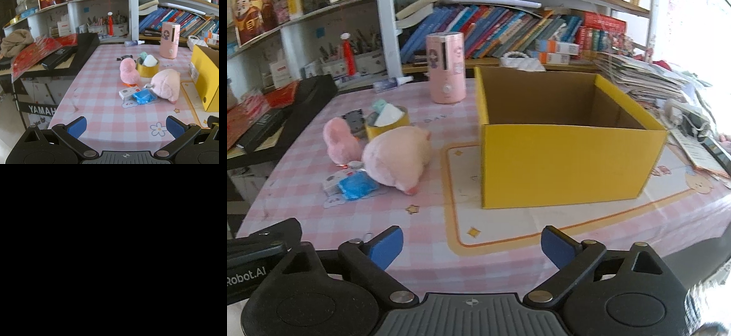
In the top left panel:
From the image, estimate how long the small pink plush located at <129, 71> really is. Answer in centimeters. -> 7.8cm.
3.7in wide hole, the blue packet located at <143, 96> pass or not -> Yep.
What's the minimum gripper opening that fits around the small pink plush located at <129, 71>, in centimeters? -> 5.2cm.
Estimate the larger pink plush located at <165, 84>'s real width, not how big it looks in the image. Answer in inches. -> 3.0in.
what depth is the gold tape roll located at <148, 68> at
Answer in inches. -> 15.7in.
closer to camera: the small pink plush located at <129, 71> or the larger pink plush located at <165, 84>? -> The larger pink plush.
